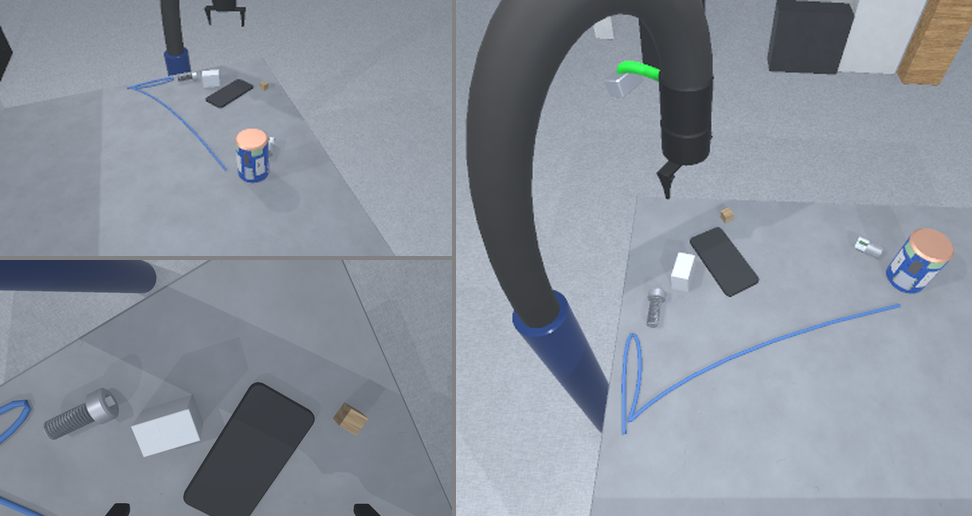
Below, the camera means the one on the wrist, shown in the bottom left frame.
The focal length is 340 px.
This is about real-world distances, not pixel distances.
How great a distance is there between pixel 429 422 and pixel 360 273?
1.747 feet

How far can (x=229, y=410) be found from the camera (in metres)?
0.331

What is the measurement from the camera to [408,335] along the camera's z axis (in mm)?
1023

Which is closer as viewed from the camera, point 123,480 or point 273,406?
point 273,406

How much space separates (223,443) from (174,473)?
6.3cm

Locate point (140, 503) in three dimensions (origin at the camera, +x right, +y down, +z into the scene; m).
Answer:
(-0.091, 0.122, 0.358)

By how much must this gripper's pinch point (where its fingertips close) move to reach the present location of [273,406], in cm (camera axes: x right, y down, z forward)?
(3.8, -3.3, 18.0)

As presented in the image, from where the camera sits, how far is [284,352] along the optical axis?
317 millimetres

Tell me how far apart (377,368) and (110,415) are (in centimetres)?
25.3

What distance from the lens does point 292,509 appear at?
1.186 ft

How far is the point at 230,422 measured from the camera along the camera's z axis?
1.072 ft

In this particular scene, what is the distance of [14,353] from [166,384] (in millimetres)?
923

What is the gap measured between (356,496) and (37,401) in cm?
33.7

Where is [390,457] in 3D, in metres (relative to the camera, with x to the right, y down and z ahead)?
(0.168, 0.071, 0.346)

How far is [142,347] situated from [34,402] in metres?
0.121

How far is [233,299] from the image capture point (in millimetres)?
304

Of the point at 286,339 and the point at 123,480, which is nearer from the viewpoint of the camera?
the point at 286,339

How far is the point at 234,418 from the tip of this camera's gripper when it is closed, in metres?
0.185

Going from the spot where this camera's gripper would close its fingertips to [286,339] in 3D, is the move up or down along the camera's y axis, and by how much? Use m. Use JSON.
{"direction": "up", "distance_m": 0.095}

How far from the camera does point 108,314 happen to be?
1.000m

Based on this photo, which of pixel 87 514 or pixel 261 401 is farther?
pixel 87 514

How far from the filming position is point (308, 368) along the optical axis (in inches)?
12.64

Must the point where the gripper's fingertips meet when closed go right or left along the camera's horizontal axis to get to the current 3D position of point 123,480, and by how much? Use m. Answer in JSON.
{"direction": "left", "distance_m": 0.113}

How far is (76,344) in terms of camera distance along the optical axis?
12.34 inches

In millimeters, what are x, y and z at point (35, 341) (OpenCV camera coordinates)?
(-574, -139, 1020)
